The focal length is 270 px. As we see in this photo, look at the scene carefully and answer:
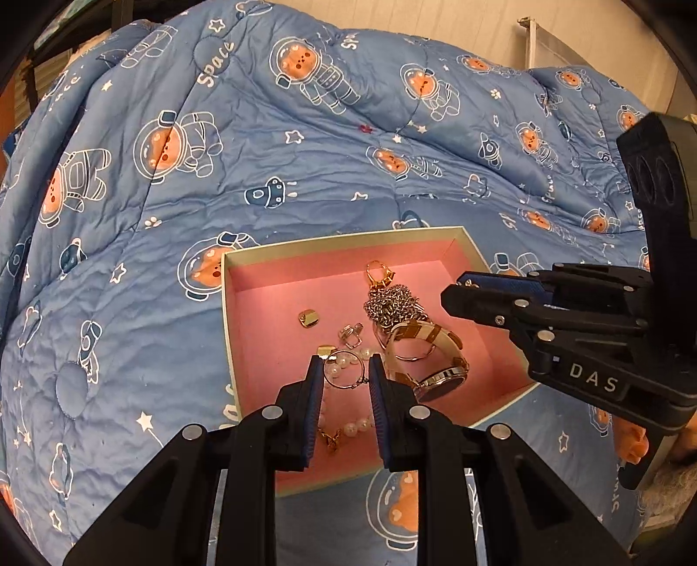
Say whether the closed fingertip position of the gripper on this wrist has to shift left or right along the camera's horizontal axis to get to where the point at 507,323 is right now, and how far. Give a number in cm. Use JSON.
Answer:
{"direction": "right", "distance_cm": 7.1}

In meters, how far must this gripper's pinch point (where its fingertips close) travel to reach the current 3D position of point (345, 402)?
0.06

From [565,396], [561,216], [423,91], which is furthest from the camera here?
[561,216]

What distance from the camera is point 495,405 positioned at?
0.509 feet

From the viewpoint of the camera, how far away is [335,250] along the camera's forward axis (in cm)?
19.6

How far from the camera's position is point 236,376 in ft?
0.41

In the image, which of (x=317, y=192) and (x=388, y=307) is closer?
(x=388, y=307)

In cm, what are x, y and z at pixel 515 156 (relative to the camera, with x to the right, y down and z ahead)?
(29.6, -24.1, 35.6)

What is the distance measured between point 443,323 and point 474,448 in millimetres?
162

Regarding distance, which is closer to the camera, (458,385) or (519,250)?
(458,385)

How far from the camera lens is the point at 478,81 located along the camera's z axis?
32.2 cm

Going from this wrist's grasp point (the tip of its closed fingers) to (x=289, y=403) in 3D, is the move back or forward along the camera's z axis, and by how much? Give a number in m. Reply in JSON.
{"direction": "back", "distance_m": 0.046}

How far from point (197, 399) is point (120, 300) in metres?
0.12

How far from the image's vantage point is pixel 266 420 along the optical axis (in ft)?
0.24

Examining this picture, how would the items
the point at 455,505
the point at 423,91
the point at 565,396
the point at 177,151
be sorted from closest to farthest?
the point at 455,505 < the point at 565,396 < the point at 177,151 < the point at 423,91

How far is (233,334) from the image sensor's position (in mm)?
148

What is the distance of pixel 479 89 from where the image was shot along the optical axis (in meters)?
0.32

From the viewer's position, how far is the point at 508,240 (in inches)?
10.45

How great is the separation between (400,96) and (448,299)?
1.078 feet

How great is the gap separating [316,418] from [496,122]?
50.3 cm

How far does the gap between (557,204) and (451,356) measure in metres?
0.43

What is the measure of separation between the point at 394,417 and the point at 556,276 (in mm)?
120

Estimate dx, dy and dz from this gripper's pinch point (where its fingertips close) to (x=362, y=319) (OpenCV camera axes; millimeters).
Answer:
(11, -15, 75)

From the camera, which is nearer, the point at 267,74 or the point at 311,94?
the point at 267,74

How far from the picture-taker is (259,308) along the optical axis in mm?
195

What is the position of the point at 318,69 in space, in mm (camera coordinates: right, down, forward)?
(-38, -286, 251)

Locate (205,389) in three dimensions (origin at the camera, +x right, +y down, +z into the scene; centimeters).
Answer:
(-9.6, 6.5, 15.5)
